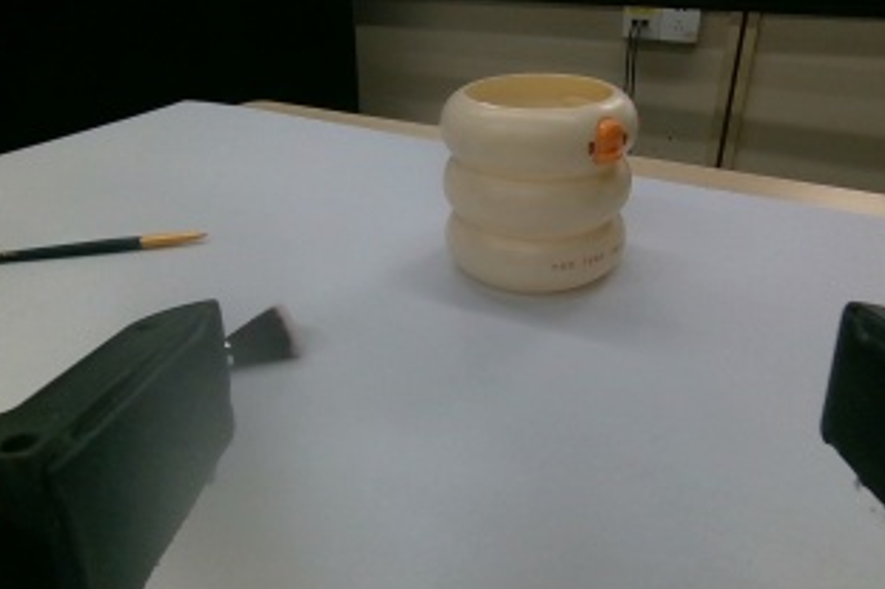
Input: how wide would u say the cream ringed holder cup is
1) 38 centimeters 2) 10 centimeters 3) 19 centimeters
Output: 2
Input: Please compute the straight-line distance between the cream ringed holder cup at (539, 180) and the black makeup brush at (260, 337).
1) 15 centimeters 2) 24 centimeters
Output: 1
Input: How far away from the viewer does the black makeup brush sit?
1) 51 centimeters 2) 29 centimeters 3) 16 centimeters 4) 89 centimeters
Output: 2
